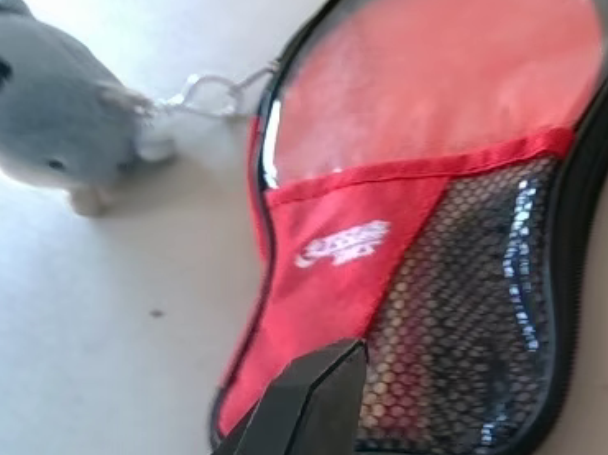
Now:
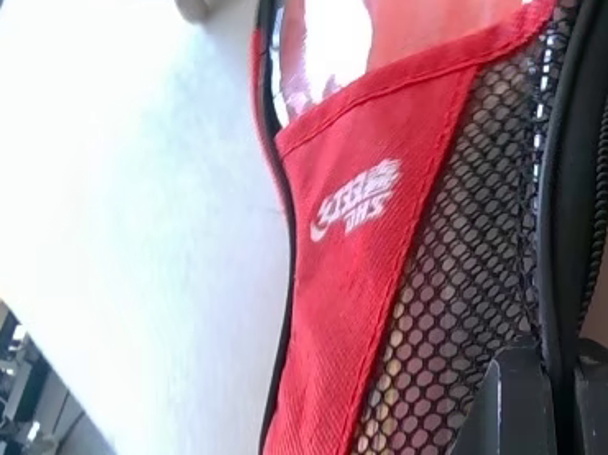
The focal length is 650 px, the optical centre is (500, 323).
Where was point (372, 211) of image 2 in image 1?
moved
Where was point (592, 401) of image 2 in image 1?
on the gripper
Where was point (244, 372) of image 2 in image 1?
out of view
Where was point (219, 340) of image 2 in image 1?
out of view
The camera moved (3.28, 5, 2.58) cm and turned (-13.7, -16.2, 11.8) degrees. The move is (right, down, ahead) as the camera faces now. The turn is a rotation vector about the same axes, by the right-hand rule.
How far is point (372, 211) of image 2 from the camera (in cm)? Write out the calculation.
In image 1: it moved, so can't triangulate
Estimated depth ≈ 16.3 cm
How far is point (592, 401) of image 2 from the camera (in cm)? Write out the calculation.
In image 1: it moves with the camera, so can't triangulate
Estimated depth ≈ 10.3 cm
